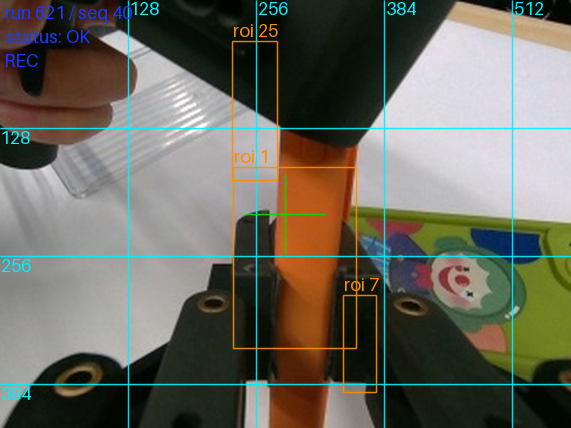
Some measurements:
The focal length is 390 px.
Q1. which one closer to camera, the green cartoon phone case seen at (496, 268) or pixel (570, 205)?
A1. green cartoon phone case seen at (496, 268)

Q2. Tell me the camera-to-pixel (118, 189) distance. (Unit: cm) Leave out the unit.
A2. 24.8

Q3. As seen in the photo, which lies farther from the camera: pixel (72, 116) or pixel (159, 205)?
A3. pixel (159, 205)

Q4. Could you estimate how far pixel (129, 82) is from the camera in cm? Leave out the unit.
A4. 15.0

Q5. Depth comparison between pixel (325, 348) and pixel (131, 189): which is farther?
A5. pixel (131, 189)

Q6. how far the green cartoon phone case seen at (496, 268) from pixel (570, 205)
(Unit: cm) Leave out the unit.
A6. 7.2

